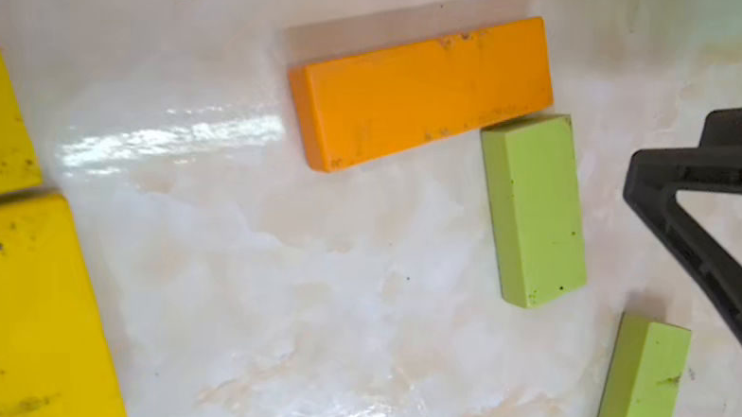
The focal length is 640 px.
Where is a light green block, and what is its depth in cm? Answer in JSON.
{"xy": [531, 165], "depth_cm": 21.4}
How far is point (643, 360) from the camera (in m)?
0.259
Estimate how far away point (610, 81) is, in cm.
24.8
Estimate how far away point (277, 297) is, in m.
0.190
